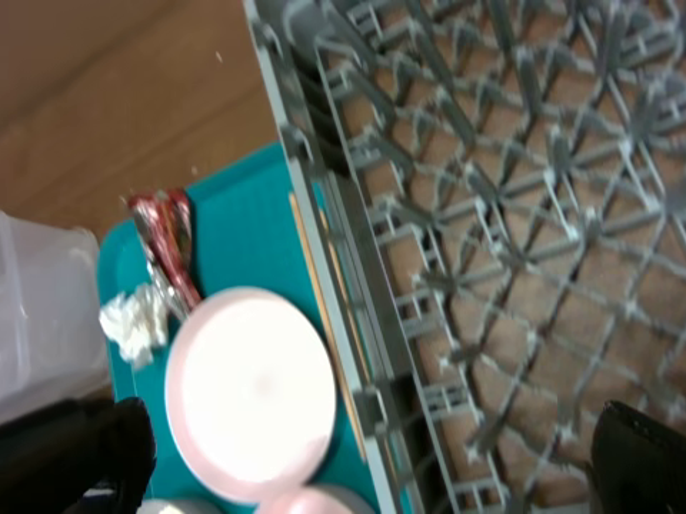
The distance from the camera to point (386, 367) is 319 millimeters.
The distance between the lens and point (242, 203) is 465 millimeters.
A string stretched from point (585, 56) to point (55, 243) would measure 538 millimeters.
